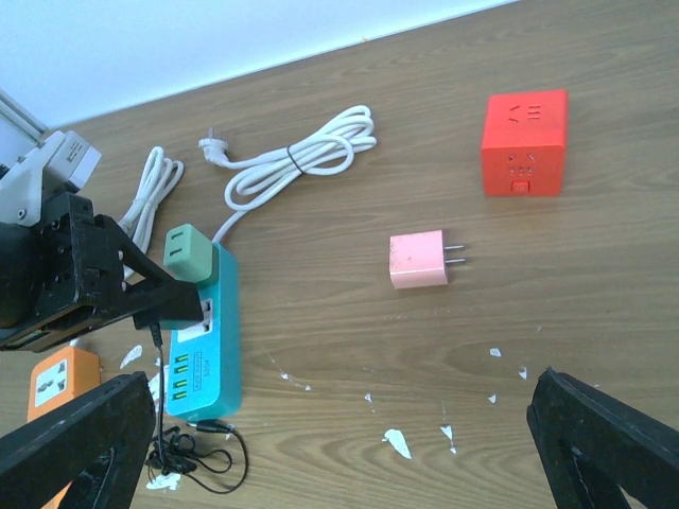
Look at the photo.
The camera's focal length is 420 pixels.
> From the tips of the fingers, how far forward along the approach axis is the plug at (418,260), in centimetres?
21.2 centimetres
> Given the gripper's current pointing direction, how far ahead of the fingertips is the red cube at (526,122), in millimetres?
253 millimetres
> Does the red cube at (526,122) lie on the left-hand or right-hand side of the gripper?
Right
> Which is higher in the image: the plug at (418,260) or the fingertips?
The plug at (418,260)
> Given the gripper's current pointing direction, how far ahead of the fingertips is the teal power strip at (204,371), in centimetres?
18.0 centimetres
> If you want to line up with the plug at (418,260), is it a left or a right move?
Right
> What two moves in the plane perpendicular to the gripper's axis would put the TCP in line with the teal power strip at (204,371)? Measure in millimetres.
Left: 108 millimetres, down: 153 millimetres
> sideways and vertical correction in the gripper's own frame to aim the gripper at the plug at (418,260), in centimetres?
Right: 5.9 centimetres, down: 7.1 centimetres
